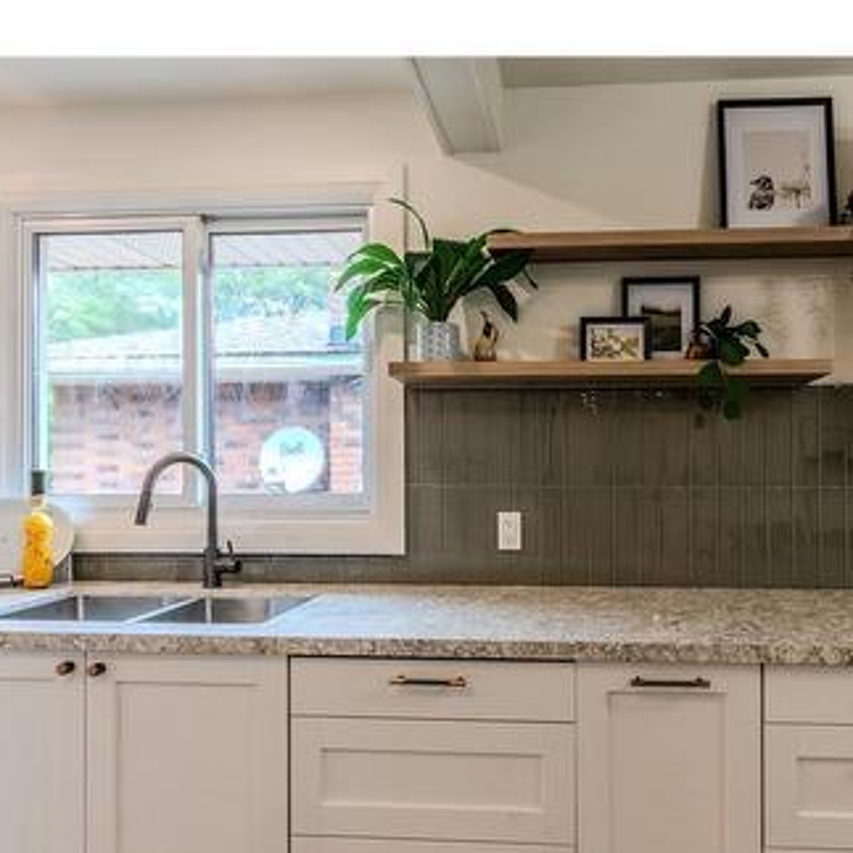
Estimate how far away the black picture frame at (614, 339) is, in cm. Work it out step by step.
Opposite edges: (579, 339), (649, 339)
Real span ≈ 18.4 cm
Apparent span = 649 - 579 = 70 px
Focal length ≈ 890 px
Depth = focal length × real span / apparent span = 890 × 18.4 / 70 = 233.9 cm
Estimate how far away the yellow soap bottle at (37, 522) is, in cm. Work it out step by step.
Opposite edges: (37, 469), (37, 589)
Real span ≈ 32.3 cm
Apparent span = 589 - 469 = 120 px
Depth = focal length × real span / apparent span = 890 × 32.3 / 120 = 239.6 cm
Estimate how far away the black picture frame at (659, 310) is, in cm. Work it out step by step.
Opposite edges: (661, 276), (661, 357)
Real span ≈ 21.1 cm
Apparent span = 357 - 276 = 81 px
Depth = focal length × real span / apparent span = 890 × 21.1 / 81 = 231.8 cm
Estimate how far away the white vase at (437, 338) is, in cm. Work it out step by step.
Opposite edges: (415, 341), (465, 341)
Real span ≈ 12.5 cm
Apparent span = 465 - 415 = 50 px
Depth = focal length × real span / apparent span = 890 × 12.5 / 50 = 222.5 cm
